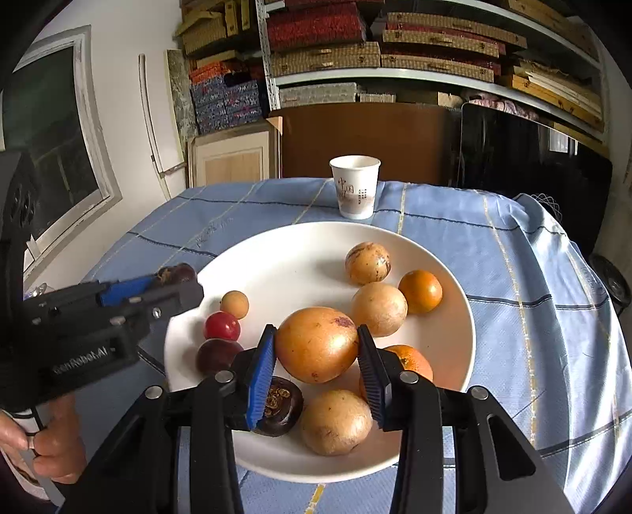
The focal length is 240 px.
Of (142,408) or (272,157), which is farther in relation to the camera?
(272,157)

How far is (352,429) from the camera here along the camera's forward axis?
0.368ft

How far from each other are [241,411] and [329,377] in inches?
1.97

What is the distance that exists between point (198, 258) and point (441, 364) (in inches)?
12.59

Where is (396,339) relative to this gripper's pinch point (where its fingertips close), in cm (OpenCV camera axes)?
(6.5, 2.2, 6.2)

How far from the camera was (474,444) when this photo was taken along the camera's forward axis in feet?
0.14

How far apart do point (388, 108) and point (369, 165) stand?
2.691 ft

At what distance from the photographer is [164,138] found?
3.560 feet

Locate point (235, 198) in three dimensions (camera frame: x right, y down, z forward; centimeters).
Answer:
(-17.2, -14.9, 47.2)

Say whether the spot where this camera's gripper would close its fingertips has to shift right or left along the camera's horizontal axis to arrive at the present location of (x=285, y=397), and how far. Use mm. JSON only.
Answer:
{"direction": "left", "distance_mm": 22}

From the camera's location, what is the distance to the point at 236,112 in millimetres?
1156

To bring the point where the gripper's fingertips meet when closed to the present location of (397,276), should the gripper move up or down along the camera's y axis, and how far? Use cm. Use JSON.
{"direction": "up", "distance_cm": 2.9}

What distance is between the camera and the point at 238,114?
3.818 feet

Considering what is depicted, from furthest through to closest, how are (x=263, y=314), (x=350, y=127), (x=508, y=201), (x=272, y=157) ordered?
(x=272, y=157)
(x=350, y=127)
(x=508, y=201)
(x=263, y=314)

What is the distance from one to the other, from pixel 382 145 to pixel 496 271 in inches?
37.29

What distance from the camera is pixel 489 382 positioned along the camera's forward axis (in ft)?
0.48

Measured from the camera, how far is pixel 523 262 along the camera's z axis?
0.783 feet

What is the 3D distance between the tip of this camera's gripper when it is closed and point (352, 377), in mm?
60

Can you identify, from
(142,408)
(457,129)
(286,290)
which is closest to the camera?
(142,408)

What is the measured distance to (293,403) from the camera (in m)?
0.14

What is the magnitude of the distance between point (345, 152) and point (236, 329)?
108.7cm

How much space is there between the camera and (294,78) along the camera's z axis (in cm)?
91.4

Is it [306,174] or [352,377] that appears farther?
[306,174]

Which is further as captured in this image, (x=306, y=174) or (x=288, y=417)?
(x=306, y=174)

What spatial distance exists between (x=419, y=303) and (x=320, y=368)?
0.401ft

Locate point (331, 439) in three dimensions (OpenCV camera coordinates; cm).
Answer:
(0.7, 9.4, 11.1)

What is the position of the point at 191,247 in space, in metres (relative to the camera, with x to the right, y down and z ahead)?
(-0.199, -0.034, 0.344)
